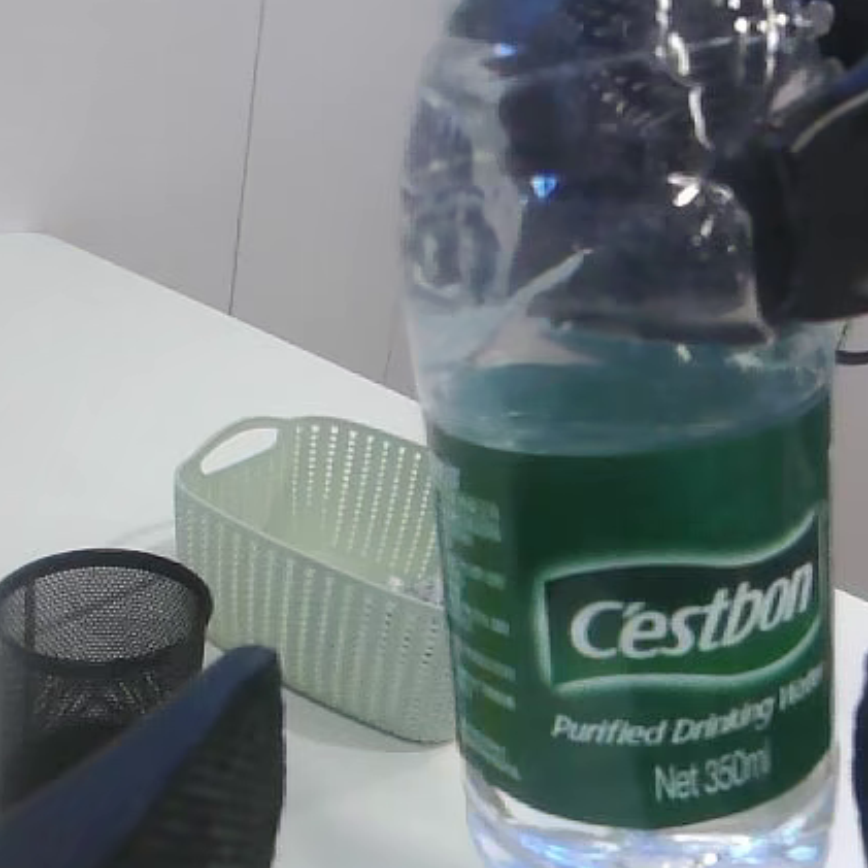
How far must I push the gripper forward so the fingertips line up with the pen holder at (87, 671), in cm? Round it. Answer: 22cm
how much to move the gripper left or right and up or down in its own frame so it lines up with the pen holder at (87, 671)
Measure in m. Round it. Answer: left by 0.18m and down by 0.14m
